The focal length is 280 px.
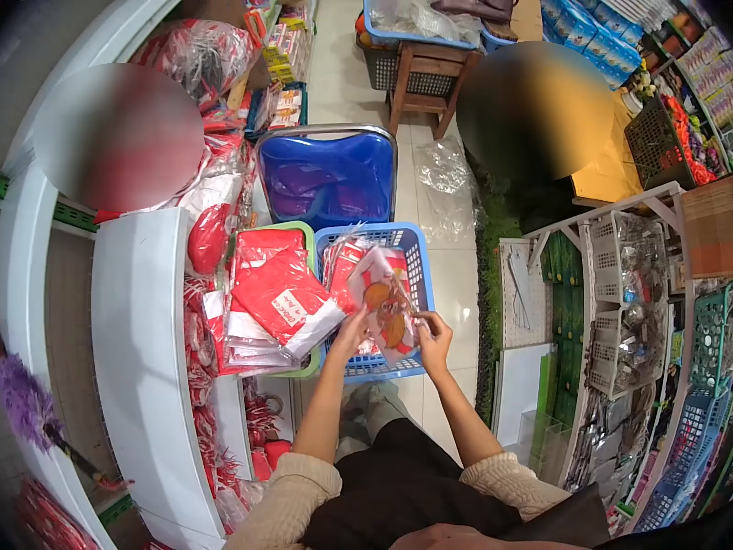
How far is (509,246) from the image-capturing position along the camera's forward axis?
1.277m

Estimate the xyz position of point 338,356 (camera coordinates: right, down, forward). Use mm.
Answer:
(-54, 160, 533)

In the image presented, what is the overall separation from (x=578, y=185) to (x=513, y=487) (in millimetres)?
894

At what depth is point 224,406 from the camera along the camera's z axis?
31.06 inches

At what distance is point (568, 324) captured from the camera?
111.0 centimetres

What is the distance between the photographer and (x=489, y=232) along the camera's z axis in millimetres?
1311

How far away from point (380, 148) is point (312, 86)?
1282 millimetres

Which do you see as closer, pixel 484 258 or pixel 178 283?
pixel 178 283

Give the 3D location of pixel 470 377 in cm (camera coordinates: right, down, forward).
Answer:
(53.0, 52.1, 129.8)

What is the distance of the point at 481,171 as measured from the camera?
50.97 inches

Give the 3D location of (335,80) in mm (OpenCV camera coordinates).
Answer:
(-189, -1188, 1421)

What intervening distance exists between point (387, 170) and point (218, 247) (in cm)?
45.8

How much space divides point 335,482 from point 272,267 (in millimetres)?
504

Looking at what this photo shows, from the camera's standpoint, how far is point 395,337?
0.557 metres

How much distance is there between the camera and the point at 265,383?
1133 mm

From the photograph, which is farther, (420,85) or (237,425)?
(420,85)

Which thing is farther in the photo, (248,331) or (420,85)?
(420,85)

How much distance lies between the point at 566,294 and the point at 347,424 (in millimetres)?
1227

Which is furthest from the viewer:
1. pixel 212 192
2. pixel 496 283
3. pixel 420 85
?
pixel 496 283

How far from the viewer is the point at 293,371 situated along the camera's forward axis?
2.230 feet

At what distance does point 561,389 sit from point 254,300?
4.683 ft

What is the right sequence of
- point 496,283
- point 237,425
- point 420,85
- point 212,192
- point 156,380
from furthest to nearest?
point 496,283, point 420,85, point 237,425, point 212,192, point 156,380

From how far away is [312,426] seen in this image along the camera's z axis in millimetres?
425
